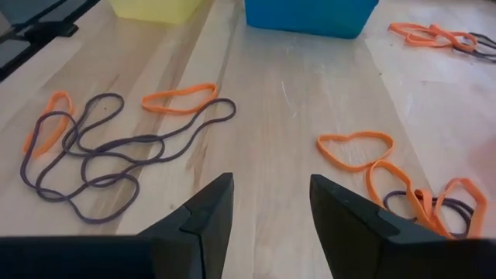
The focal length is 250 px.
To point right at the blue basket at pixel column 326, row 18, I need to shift 9.5 cm to the right and 9.2 cm up.
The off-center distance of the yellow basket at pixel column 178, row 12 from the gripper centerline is 11.1 cm to the left.
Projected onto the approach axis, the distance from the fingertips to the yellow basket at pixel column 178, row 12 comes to 29.9 cm.
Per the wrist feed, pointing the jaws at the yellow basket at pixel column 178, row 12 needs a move up.
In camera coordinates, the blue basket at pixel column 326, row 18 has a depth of 34.3 cm.
